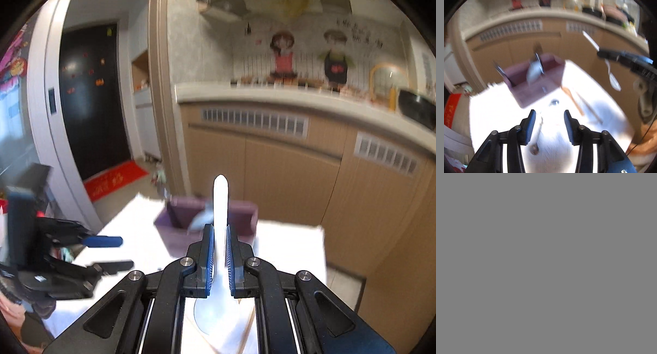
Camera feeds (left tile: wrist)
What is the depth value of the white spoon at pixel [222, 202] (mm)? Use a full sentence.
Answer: The white spoon at pixel [222, 202] has a depth from the camera of 133 millimetres.
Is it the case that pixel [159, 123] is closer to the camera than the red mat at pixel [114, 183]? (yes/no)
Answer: Yes
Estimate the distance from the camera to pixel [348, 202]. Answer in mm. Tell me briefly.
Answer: Pixel [348, 202] has a depth from the camera of 524 millimetres.
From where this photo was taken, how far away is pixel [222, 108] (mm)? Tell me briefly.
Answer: Pixel [222, 108] has a depth from the camera of 776 millimetres.
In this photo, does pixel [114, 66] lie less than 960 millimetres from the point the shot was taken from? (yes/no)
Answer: No
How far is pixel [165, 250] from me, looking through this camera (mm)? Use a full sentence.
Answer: The distance from the camera to pixel [165, 250] comes out to 365 millimetres.
